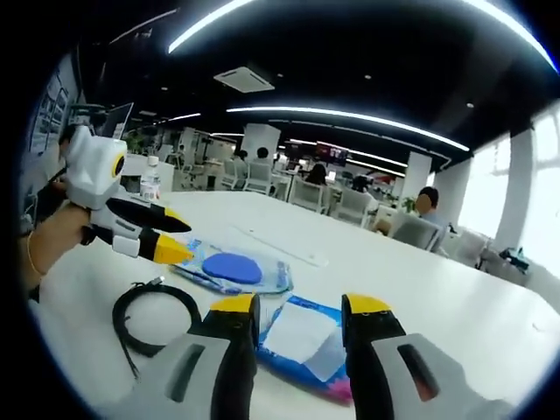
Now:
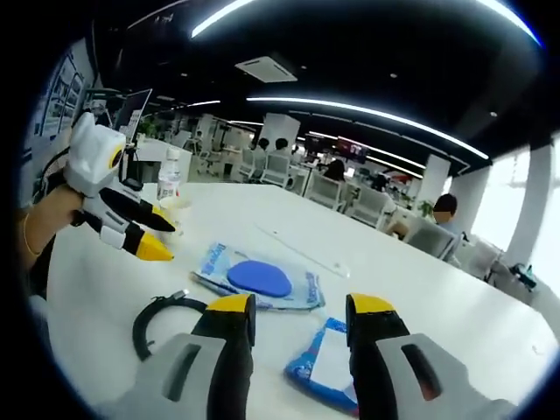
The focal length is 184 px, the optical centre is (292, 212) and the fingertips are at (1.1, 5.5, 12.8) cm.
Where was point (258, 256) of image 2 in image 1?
[232, 249]
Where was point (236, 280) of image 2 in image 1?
[211, 270]
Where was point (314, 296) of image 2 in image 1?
[283, 282]
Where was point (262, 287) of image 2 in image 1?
[234, 275]
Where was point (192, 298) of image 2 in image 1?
[168, 285]
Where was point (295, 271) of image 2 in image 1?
[266, 261]
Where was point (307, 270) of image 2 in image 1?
[279, 260]
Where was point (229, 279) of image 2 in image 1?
[204, 269]
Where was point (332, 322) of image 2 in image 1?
[295, 299]
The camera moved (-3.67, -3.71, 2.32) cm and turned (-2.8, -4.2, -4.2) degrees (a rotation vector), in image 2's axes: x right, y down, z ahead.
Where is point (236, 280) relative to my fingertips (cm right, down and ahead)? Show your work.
Same point in image 1: (211, 270)
Lens distortion: small
With the camera's turn undone = (211, 270) rotated by (2.8, 4.2, 4.2) degrees = (224, 253)
Shift in y = 253 - 280 = -27 px
Pixels from centre = 253 - 212 = 41 px
Depth = (focal length · move down - pixels from centre · move ahead) / shift = (184 · (-3.71) - 41 · 2.32) / (-27) = (-682.64 - 95.12) / (-27) = -777.76 / (-27) = 28.8 cm
Right of the camera ≈ -9.5 cm
Down from the camera ≈ 11.6 cm
Offset = (right, down, depth) - fingertips = (-9.5, 11.6, 28.8) - (1.1, 5.5, 12.8) = (-10.6, 6.1, 16.0) cm
Between the fingers? no
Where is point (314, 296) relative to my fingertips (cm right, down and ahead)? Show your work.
Same point in image 1: (283, 282)
Lens distortion: too large to triangulate
Estimated depth ≈ 28.3 cm
Right of the camera ≈ 3.6 cm
Down from the camera ≈ 14.1 cm
Offset = (right, down, depth) - fingertips = (3.6, 14.1, 28.3) - (1.1, 5.5, 12.8) = (2.5, 8.6, 15.5) cm
Between the fingers? no
